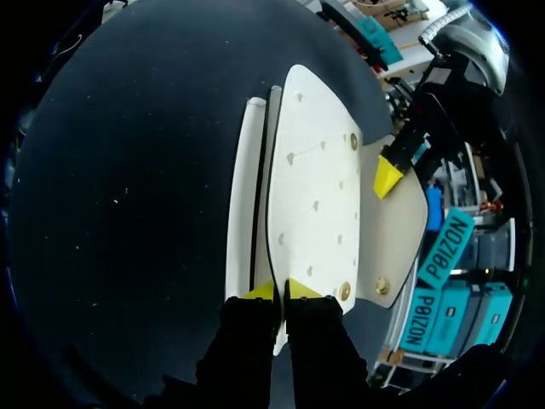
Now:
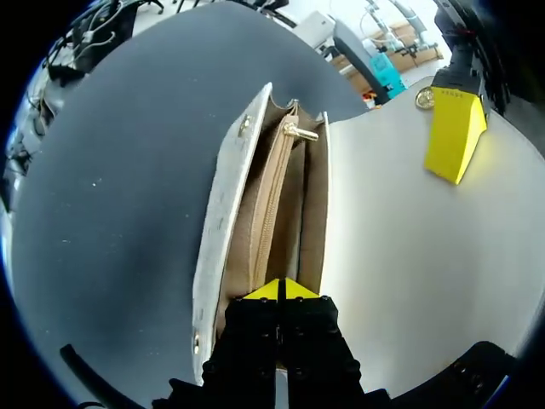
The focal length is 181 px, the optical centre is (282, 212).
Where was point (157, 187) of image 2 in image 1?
[223, 181]
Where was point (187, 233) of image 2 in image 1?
hidden
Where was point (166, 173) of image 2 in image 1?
[231, 158]
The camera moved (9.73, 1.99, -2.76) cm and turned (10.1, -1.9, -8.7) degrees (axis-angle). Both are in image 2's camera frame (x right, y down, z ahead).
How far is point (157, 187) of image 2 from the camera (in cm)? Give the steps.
Same point in image 1: (223, 181)
Lens distortion: too large to triangulate
Depth by eye ≈ 15.9 cm
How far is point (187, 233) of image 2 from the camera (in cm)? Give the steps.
Same point in image 1: hidden, so can't triangulate
Depth by eye ≈ 17.6 cm
